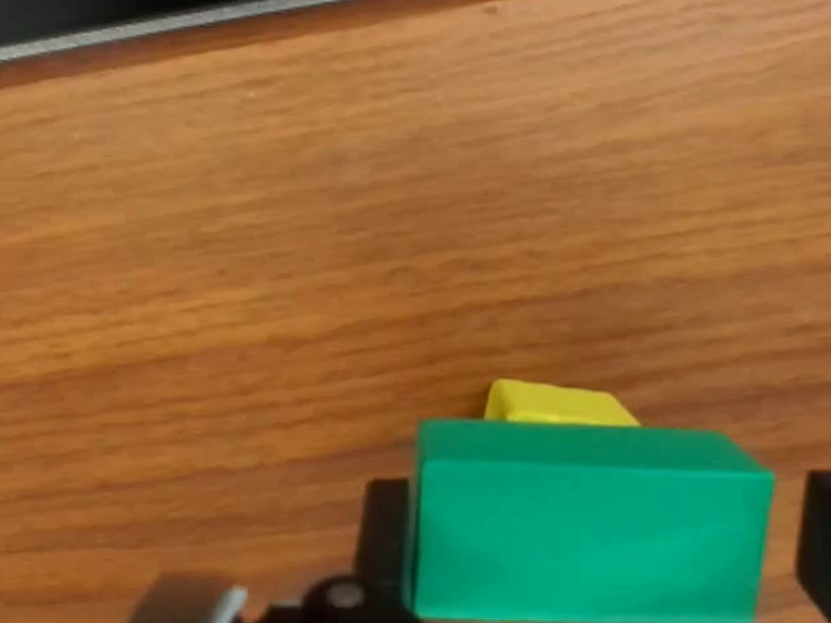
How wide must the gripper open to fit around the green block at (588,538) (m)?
About 0.036 metres.
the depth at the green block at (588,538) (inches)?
About 6.0 inches.
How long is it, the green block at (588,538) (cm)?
About 5.8 centimetres.
